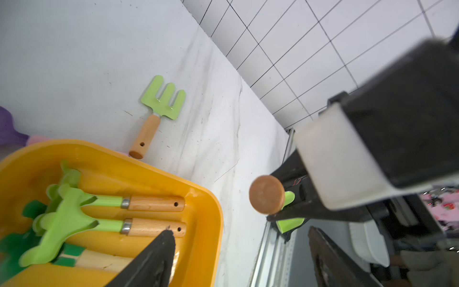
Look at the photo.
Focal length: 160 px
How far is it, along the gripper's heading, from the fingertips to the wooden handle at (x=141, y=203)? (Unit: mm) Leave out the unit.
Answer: 108
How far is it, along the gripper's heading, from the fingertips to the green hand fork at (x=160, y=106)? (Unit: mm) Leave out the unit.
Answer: 259
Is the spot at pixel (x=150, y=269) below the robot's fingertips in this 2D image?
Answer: Yes
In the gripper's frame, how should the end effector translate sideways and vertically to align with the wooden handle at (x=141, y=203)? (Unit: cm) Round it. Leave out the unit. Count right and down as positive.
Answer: [-14, 9]
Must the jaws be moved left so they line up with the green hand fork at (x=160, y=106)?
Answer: Yes
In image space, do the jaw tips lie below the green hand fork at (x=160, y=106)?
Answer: Yes
